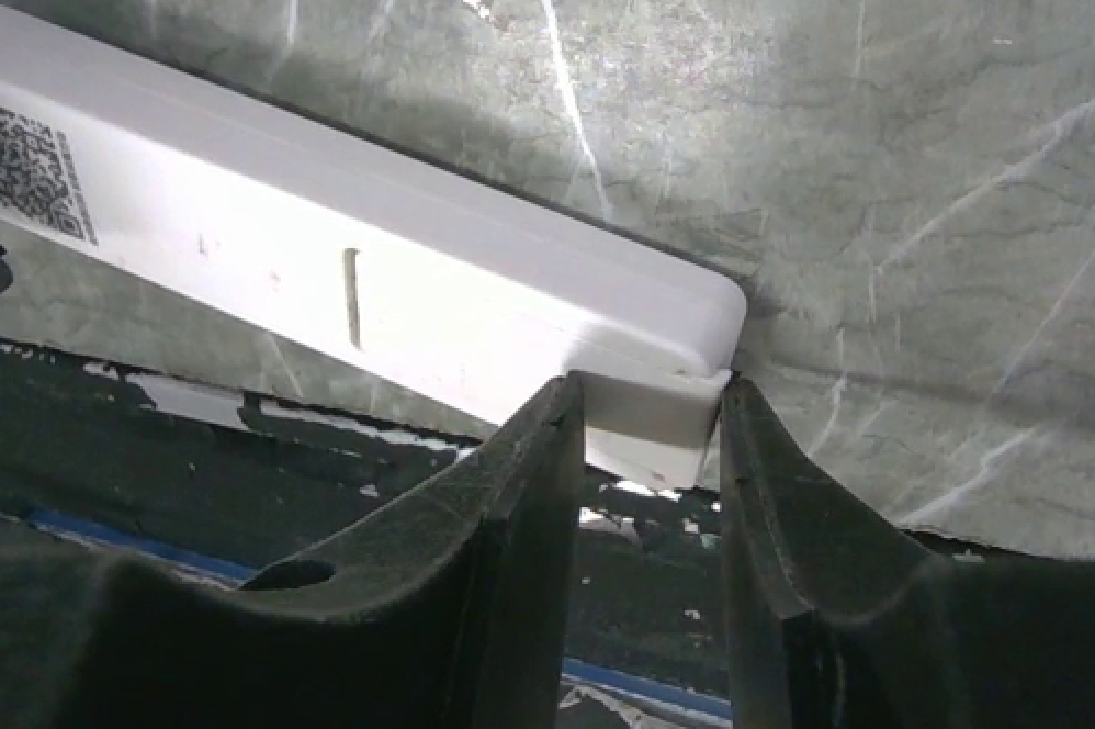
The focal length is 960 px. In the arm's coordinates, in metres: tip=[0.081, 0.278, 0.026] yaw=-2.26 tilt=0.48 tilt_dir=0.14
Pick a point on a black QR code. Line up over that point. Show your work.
Black QR code: pixel (14, 152)
Where the gripper would land: (649, 393)
Gap right in the image ≈ -0.112 m
Gap up in the image ≈ 0.029 m
Image right, in the arm's axes = (cos(yaw), sin(yaw)) = (cos(-2.26), sin(-2.26)) = (-0.636, -0.772)
Image up, in the arm's axes = (-sin(yaw), cos(yaw)) = (0.772, -0.636)
Move = gap right * image right + gap up * image up = -0.112 * (-0.636, -0.772) + 0.029 * (0.772, -0.636) = (0.094, 0.068) m
Goal = tip + move = (0.081, 0.278) + (0.094, 0.068) = (0.175, 0.346) m
Length of the move = sqrt(0.094^2 + 0.068^2) = 0.116 m
Already lined up (within 0.02 m)? 0.116 >= 0.02, so no
